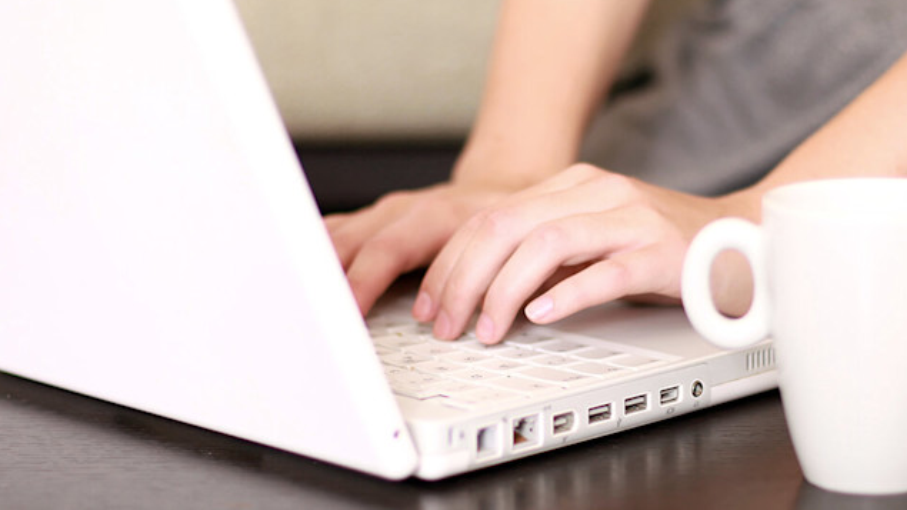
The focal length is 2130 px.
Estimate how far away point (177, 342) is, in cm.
78.9
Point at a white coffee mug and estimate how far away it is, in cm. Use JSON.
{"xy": [857, 319], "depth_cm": 71.7}
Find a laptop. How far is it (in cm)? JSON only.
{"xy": [147, 182], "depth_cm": 73.8}
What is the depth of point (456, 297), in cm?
85.5
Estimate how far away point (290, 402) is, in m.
0.760
